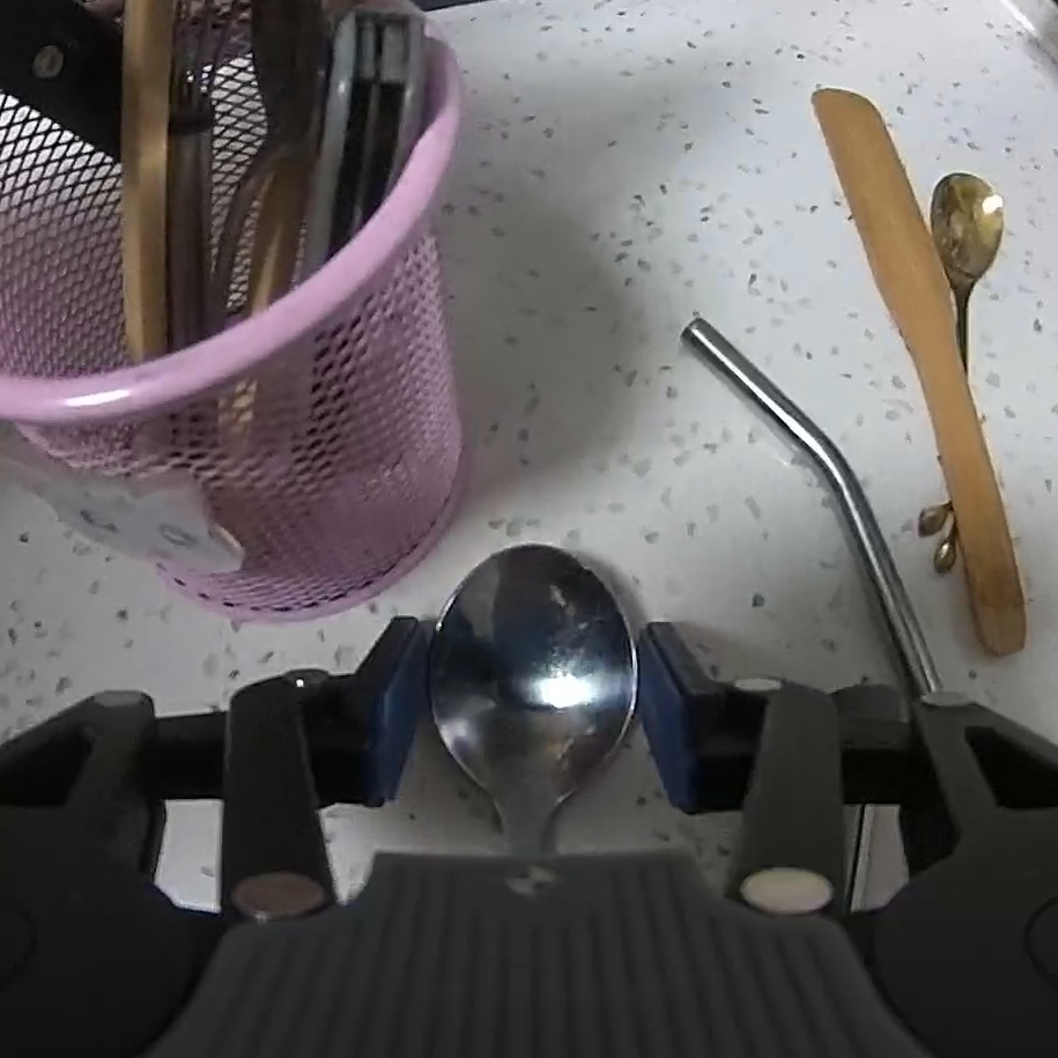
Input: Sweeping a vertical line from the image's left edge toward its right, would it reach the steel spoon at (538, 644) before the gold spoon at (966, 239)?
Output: yes
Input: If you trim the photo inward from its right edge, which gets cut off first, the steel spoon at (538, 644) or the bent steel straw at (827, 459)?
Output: the bent steel straw
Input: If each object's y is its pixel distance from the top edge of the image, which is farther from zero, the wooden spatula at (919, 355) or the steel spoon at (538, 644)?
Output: the steel spoon
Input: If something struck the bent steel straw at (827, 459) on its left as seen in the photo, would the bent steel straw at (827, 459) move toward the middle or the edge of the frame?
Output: the edge
